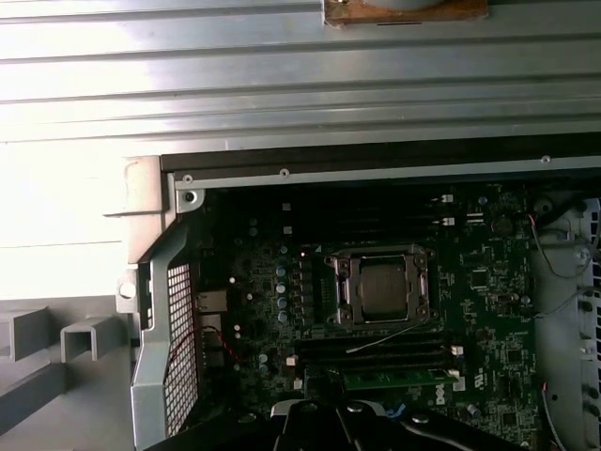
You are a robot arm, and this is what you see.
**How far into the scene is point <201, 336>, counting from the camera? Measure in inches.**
The camera sees point <201, 336> at a depth of 12.5 inches.

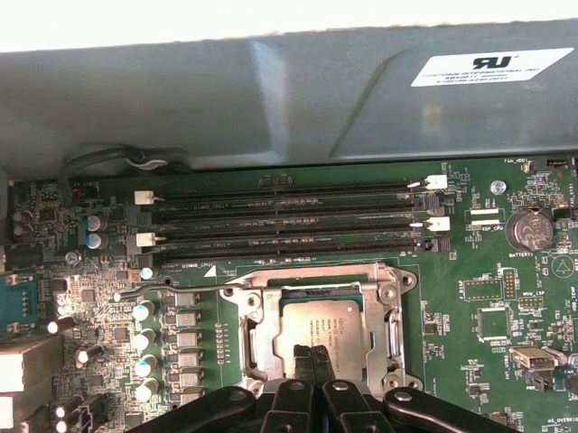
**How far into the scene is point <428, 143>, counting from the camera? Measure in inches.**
The camera sees point <428, 143> at a depth of 6.4 inches.

